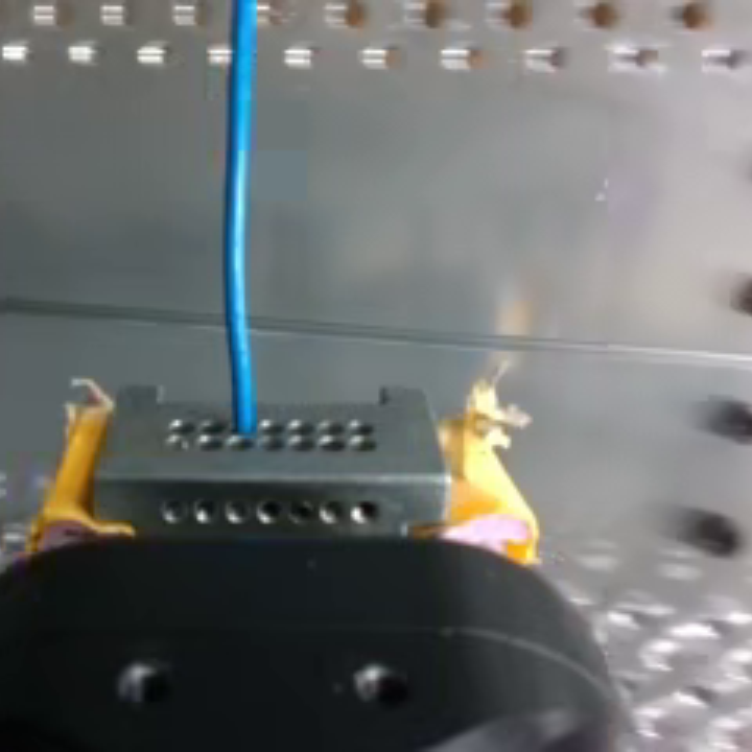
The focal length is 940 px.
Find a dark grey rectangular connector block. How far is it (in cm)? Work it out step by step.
Pixel: (336, 471)
Edge pixels: (101, 462), (443, 462)
Span in pixels = 443 - 101 = 342 px
Physical span ≈ 4.1 cm
Distance = focal length · physical span / span in pixels = 940 · 4.1 / 342 = 11.3 cm
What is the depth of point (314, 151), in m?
0.25
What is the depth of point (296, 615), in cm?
8.0
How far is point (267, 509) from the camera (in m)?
0.11
